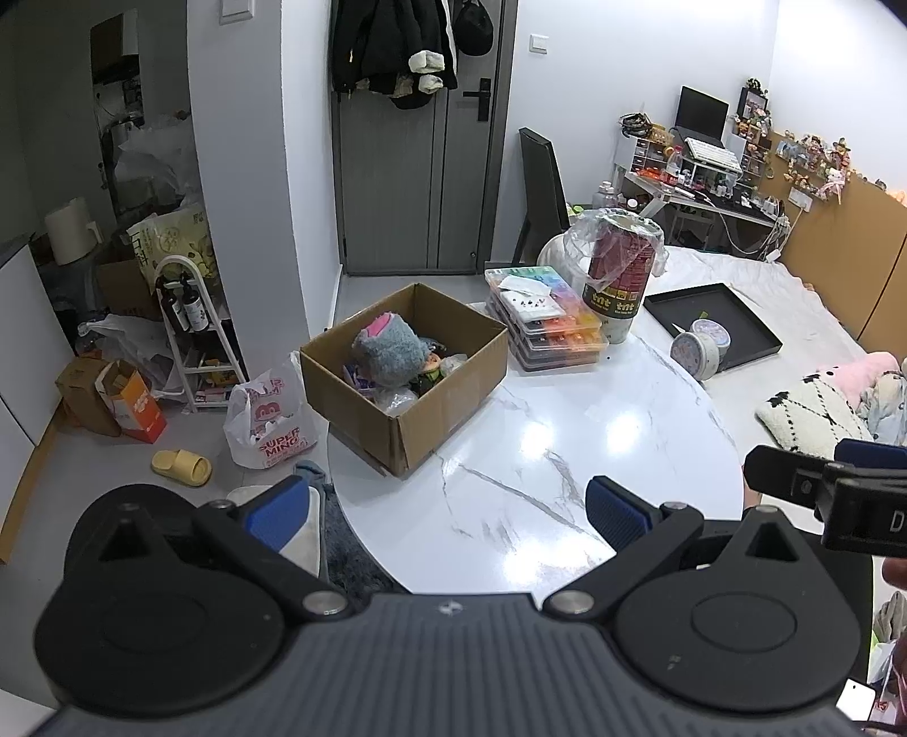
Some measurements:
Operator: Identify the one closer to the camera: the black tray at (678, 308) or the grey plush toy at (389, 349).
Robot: grey plush toy
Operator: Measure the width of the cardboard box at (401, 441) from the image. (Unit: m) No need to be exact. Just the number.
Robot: 0.18
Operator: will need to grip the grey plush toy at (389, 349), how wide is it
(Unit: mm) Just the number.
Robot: 66
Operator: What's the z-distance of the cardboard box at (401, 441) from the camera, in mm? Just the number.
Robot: 406
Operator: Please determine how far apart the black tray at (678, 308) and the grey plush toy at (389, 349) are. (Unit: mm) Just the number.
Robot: 1159
